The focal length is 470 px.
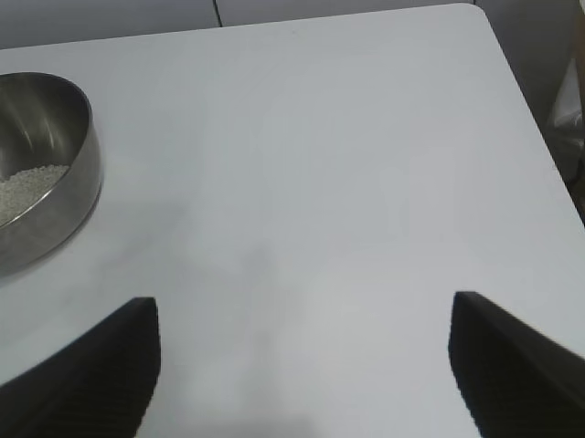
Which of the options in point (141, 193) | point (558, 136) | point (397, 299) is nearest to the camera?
point (397, 299)

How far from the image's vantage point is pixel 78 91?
0.435m

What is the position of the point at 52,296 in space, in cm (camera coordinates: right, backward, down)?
(-19.5, -38.1, 7.0)

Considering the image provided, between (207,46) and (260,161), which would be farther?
(207,46)

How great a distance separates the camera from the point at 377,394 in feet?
1.041

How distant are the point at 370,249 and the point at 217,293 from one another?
0.430 feet

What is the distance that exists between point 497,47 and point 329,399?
1.525 feet

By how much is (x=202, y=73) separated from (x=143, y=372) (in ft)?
1.673

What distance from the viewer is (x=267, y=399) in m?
0.319

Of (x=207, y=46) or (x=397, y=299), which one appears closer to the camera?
(x=397, y=299)

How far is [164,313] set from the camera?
36.5 cm

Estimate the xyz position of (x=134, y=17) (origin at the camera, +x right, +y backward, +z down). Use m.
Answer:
(-0.229, -0.674, -0.273)

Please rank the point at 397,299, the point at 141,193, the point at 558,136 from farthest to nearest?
the point at 558,136 > the point at 141,193 > the point at 397,299

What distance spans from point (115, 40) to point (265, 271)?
0.430 m

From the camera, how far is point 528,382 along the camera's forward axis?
0.282 ft

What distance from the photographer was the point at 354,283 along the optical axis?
0.373m

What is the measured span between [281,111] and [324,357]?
0.924ft

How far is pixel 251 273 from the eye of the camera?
1.262ft

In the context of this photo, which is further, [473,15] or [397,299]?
[473,15]

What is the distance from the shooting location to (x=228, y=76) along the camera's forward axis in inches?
22.25

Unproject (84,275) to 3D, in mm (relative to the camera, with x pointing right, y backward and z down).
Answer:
(-175, -392, 55)

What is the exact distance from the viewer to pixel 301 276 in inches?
14.97

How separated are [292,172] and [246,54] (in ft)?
0.717
